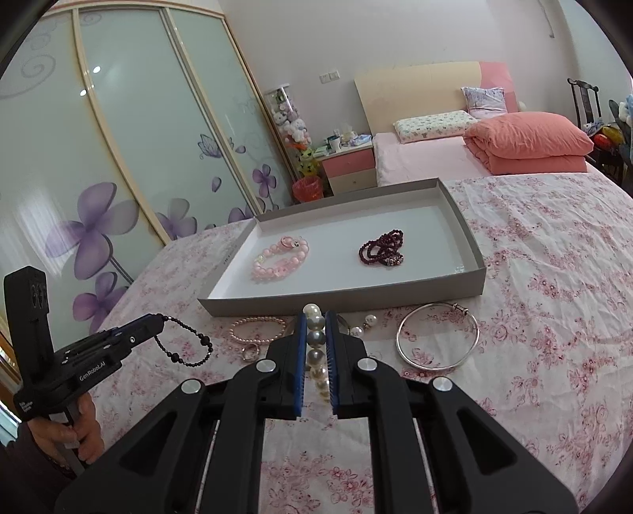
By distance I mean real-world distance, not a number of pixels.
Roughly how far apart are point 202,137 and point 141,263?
920 mm

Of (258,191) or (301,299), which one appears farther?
(258,191)

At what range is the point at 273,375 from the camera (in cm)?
7.4

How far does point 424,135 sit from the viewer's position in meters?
1.468

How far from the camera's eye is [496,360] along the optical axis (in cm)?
13.8

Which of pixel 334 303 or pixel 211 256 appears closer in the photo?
pixel 334 303

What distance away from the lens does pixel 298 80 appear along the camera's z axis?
181.5 cm

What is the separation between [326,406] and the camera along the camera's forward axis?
16.7 centimetres

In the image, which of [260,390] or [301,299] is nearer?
[260,390]

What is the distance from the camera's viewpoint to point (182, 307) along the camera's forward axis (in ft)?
1.148

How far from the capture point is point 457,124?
53.01 inches

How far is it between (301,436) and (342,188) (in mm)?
2066

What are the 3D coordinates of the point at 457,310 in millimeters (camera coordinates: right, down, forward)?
(127, 49, 189)

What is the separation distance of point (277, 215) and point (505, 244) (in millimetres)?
360

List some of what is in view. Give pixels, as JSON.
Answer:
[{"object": "white pearl bracelet", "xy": [317, 348]}]

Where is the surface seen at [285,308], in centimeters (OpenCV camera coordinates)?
(-3.2, 5.4, 25.0)

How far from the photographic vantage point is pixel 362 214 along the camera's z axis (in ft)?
1.221

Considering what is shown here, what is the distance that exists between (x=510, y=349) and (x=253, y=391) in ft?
0.628
